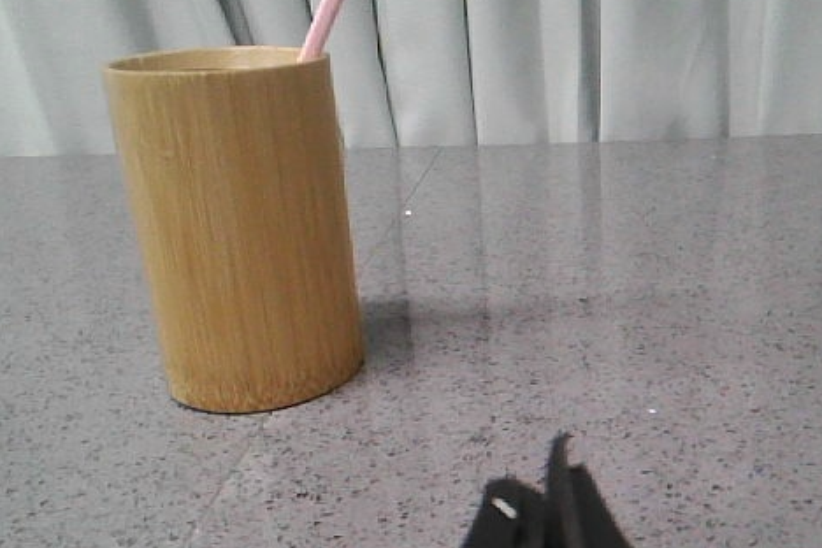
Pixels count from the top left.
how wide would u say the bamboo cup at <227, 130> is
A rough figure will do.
76 mm
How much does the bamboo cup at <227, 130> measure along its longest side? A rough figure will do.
150 mm
